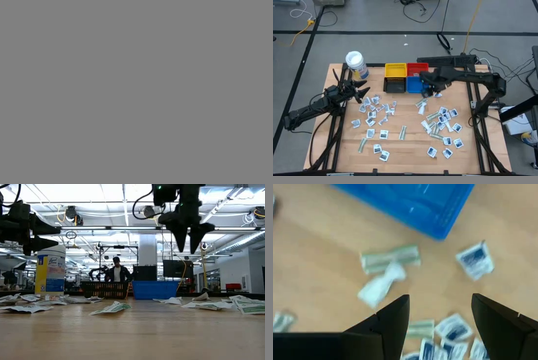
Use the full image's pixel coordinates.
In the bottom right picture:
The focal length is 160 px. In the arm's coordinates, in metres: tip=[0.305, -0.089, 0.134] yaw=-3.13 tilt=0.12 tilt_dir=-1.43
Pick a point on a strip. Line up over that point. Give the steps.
Strip: pixel (390, 260)
Going straight down, the gripper lands at: (435, 263)
Error right in the picture: about -0.069 m
Error up in the picture: about 0.006 m
Picture right, in the arm's axes = (cos(yaw), sin(yaw)) = (cos(-3.13), sin(-3.13)) = (-1.000, -0.012)
Picture up, in the arm's axes = (-sin(yaw), cos(yaw)) = (0.012, -1.000)
Move = error right * picture right + error up * picture up = -0.069 * (-1.000, -0.012) + 0.006 * (0.012, -1.000) = (0.069, -0.005) m
Goal = tip + move = (0.305, -0.089) + (0.069, -0.005) = (0.374, -0.094) m
Distance to move = sqrt(0.069^2 + (-0.005)^2) = 0.069 m
Lined up to begin with (within 0.02 m)? 0.069 >= 0.02, so no
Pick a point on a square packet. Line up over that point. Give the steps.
Square packet: pixel (476, 260)
Going straight down, the gripper lands at: (435, 263)
Error right in the picture: about 0.062 m
Error up in the picture: about 0.006 m
Picture right, in the arm's axes = (cos(yaw), sin(yaw)) = (cos(-3.13), sin(-3.13)) = (-1.000, -0.012)
Picture up, in the arm's axes = (-sin(yaw), cos(yaw)) = (0.012, -1.000)
Move = error right * picture right + error up * picture up = 0.062 * (-1.000, -0.012) + 0.006 * (0.012, -1.000) = (-0.062, -0.007) m
Goal = tip + move = (0.305, -0.089) + (-0.062, -0.007) = (0.243, -0.096) m
Distance to move = sqrt((-0.062)^2 + (-0.007)^2) = 0.062 m
Lined up to begin with (within 0.02 m)? 0.062 >= 0.02, so no
